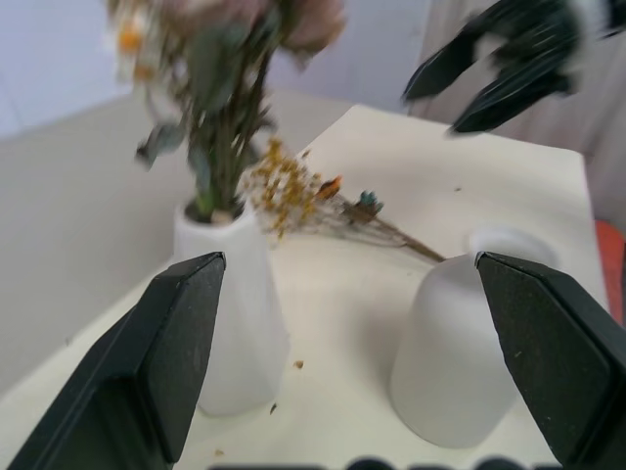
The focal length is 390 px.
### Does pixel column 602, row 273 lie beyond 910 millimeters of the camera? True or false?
False

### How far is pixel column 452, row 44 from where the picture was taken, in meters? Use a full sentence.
Seen from the camera, pixel column 452, row 44 lies at a depth of 0.27 meters.

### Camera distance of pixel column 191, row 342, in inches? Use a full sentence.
Relative to the camera, pixel column 191, row 342 sits at a depth of 3 inches.

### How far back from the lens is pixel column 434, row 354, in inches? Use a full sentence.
Seen from the camera, pixel column 434, row 354 lies at a depth of 8 inches.

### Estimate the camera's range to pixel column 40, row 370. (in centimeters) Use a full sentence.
The estimated depth of pixel column 40, row 370 from the camera is 28 centimeters.

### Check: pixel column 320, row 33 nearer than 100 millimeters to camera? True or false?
False

